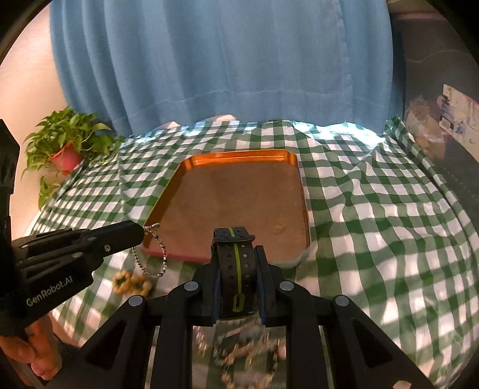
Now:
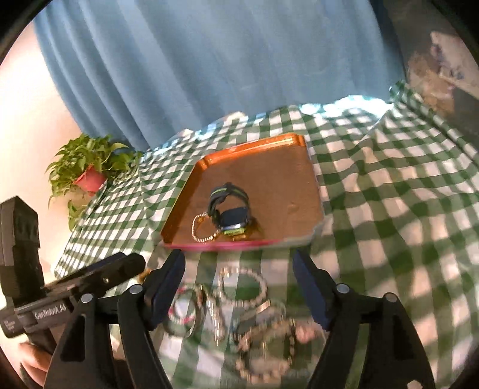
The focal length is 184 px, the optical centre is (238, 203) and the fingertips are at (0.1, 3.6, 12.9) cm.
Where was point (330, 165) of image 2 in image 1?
[319, 190]
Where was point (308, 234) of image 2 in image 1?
[295, 259]
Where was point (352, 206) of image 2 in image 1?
[336, 235]
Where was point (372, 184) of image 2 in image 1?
[356, 216]
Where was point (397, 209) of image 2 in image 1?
[376, 244]
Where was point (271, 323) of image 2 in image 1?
[255, 342]
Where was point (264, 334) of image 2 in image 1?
[249, 351]
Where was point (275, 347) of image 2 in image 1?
[259, 362]
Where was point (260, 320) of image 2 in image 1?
[244, 338]
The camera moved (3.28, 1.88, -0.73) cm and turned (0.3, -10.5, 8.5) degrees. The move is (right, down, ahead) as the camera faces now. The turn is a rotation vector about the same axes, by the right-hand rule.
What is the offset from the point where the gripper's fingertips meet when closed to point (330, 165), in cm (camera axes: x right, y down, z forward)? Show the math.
Same point in image 1: (319, 190)
Lens distortion: too large to triangulate
Depth ~ 27.4 cm
Right of the camera ~ 15.3 cm
Down from the camera ~ -6.3 cm
Offset = (right, down, depth) - fingertips = (15.3, -6.3, 27.4) - (0.1, 3.6, 12.9) = (15.2, -9.9, 14.5) cm
Would closing now pinch that exact spot? no
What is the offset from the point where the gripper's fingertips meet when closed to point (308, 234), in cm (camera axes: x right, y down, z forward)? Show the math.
Same point in image 1: (295, 259)
Lens distortion: small
Corrected for the turn = (295, 259) rotated by (-0.3, 10.5, -8.5) degrees = (343, 252)
Parallax in x = 343 - 308 = 35 px
Pixels from centre = 343 - 238 = 105 px
Depth = (focal length * move right - pixels from centre * move ahead) / parallax = (184 * 3.28 - 105 * (-0.73)) / 35 = (603.52 - (-76.65)) / 35 = 680.17 / 35 = 19.4 cm
Right of the camera ~ 7.9 cm
Down from the camera ~ 3.6 cm
Offset = (right, down, depth) - fingertips = (7.9, 3.6, 19.4) - (0.1, 3.6, 12.9) = (7.8, 0.0, 6.5) cm
Would closing now pinch that exact spot? no
